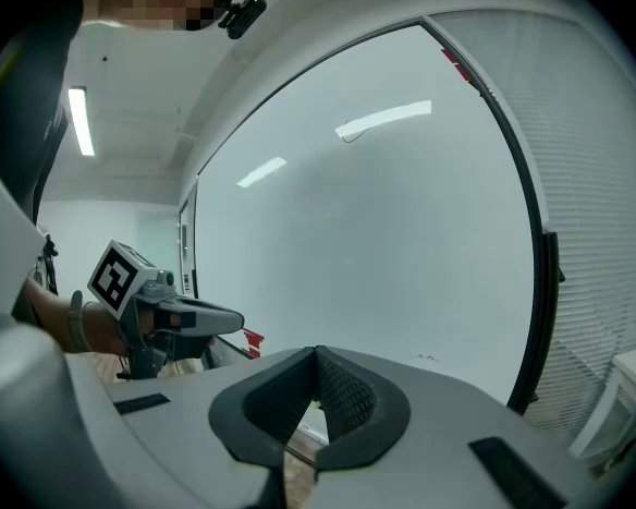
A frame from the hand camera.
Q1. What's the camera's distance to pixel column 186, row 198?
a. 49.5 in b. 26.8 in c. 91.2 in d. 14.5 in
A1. c. 91.2 in

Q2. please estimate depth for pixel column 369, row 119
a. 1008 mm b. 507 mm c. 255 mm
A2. c. 255 mm

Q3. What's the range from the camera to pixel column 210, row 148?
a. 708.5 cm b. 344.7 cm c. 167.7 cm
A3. c. 167.7 cm

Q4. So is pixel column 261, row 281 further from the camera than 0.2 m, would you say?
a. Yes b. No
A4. a. Yes

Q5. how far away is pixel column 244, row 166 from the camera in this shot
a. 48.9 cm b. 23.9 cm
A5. a. 48.9 cm

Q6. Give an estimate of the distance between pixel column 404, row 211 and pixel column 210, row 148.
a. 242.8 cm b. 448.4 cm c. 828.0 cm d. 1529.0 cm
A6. a. 242.8 cm

